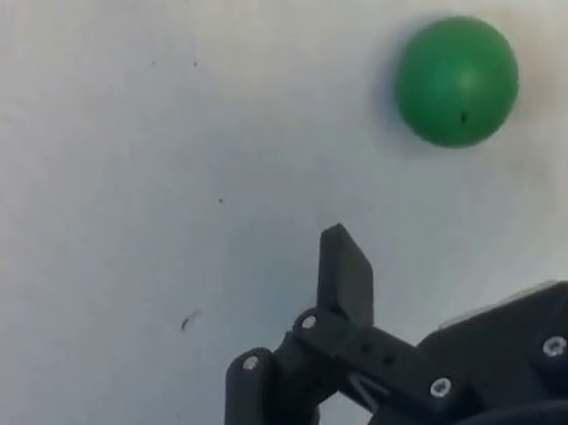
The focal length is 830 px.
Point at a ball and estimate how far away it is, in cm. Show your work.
Location: (457, 82)
Endpoints: (455, 15), (455, 147)
Size in pixels = 147 - 15 = 132 px
Real size ≈ 4.4 cm
Distance = focal length * real size / size in pixels = 830 * 4.4 / 132 = 27.7 cm
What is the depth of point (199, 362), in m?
0.414
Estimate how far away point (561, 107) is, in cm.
32.5
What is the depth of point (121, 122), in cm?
32.9
